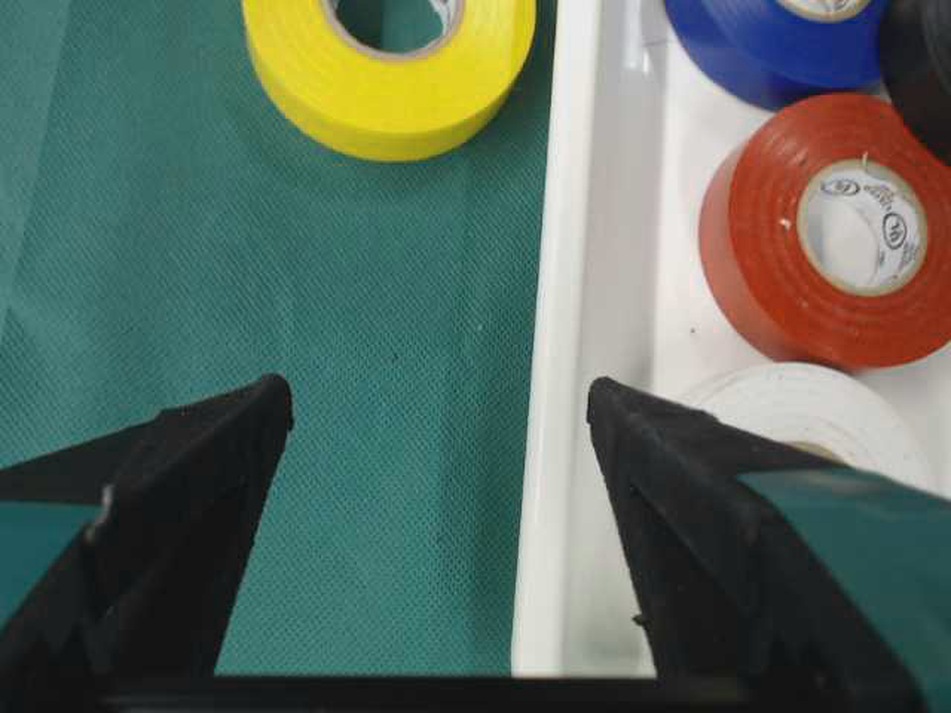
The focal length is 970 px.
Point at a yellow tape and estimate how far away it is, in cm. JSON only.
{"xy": [375, 104], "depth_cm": 23.8}
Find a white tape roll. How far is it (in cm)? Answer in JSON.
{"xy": [807, 407], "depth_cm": 24.1}
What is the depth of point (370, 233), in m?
0.253
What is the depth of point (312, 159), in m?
0.253
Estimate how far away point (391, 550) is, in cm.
24.0
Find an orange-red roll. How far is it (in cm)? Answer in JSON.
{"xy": [791, 312], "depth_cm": 24.1}
